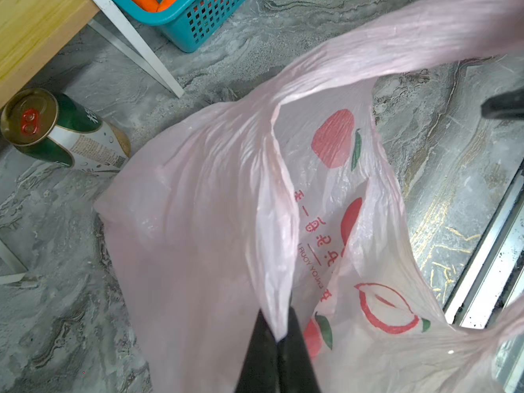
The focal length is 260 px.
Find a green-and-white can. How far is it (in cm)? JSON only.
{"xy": [51, 129], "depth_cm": 24.0}
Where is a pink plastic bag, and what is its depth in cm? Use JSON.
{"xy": [280, 162], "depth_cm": 9.3}
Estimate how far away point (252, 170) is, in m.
0.10
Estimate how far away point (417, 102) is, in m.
0.36
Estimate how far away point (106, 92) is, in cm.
37.6
